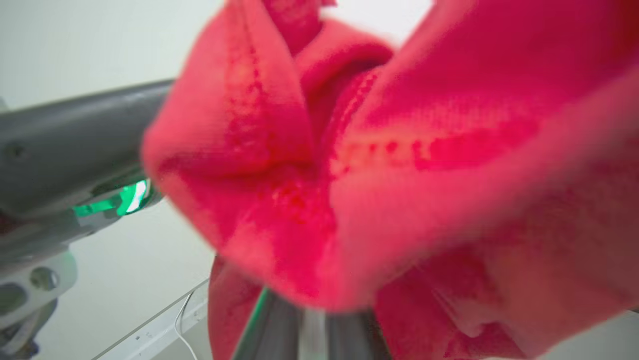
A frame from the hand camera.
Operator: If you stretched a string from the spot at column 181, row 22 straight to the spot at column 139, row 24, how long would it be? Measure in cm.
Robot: Around 8.6 centimetres, point to point.
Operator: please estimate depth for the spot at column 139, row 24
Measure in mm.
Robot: 503 millimetres.
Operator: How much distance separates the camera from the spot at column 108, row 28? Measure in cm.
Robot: Depth: 48.1 centimetres.
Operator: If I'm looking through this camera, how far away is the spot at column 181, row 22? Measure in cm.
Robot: Depth: 53.2 centimetres.
